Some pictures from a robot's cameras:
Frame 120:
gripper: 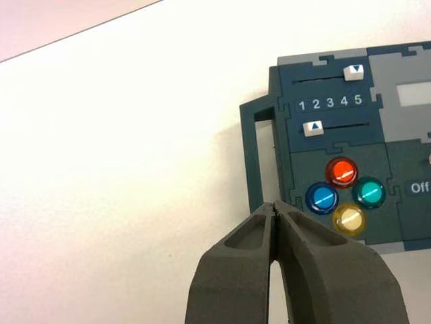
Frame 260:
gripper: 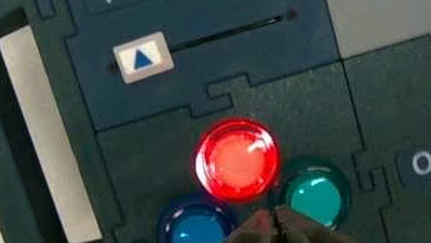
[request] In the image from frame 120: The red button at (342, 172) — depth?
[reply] 0.288 metres.
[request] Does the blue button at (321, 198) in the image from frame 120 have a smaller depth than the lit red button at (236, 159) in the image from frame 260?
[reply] No.
